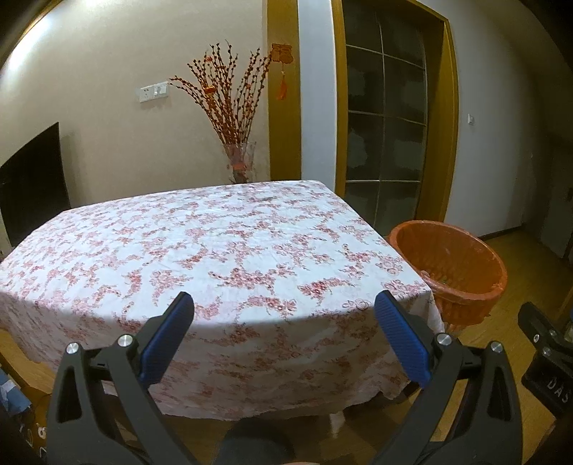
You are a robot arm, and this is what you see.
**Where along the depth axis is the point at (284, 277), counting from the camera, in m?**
0.29

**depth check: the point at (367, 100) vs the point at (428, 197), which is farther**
point at (428, 197)

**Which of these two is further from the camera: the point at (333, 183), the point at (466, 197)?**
point at (466, 197)

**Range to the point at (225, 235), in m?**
0.40

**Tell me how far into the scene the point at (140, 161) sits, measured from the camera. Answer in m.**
0.97

